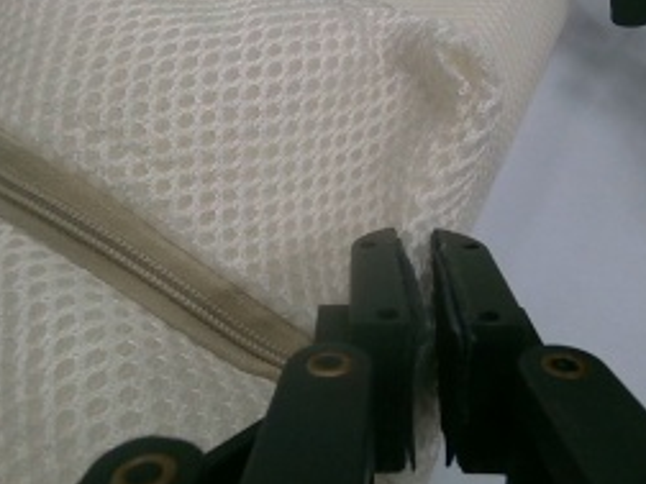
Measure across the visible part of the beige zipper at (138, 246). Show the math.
True size ≈ 1.8 cm
Edge pixels: (114, 285), (153, 225)
Apparent size = √((153 − 114)² + (285 − 225)²) = 72 px
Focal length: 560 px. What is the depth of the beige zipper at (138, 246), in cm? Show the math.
Distance from the camera = focal length × true size / apparent size = 560 × 1.8 / 72 = 14.0 cm
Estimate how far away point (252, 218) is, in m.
0.161
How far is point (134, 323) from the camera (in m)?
0.134
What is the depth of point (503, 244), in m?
0.195
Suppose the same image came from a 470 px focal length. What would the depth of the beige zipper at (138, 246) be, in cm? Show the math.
Distance from the camera = focal length × true size / apparent size = 470 × 1.8 / 72 = 11.8 cm
